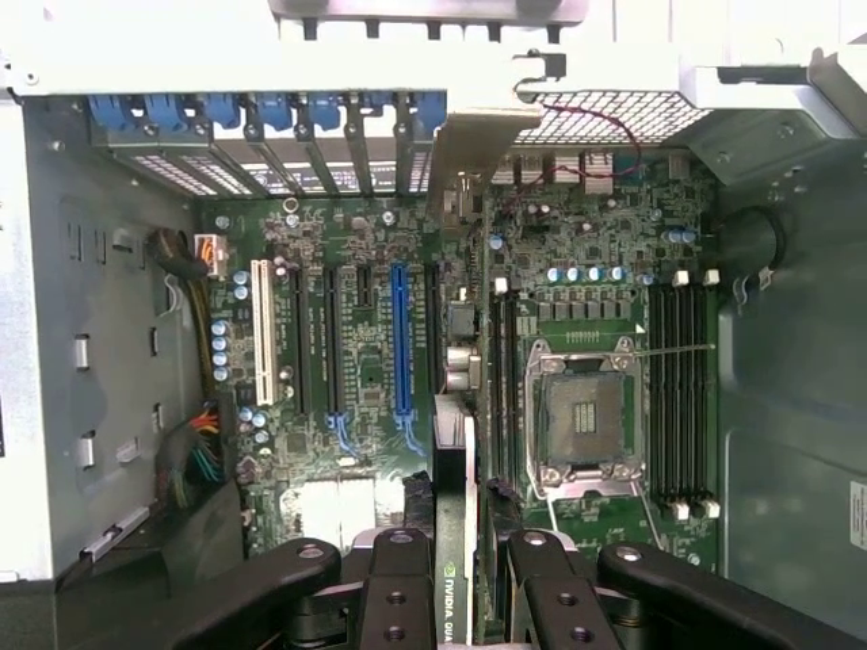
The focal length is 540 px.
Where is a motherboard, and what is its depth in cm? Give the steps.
Location: (558, 310)
Opposite edges: (214, 363), (713, 360)
Span in pixels = √((713 − 214)² + (363 − 360)²) = 499 px
Actual span ≈ 31.5 cm
Distance from the camera = focal length × actual span ÷ span in pixels = 540 × 31.5 ÷ 499 = 34.1 cm
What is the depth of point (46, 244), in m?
0.185
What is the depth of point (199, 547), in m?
0.248
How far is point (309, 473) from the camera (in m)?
0.330
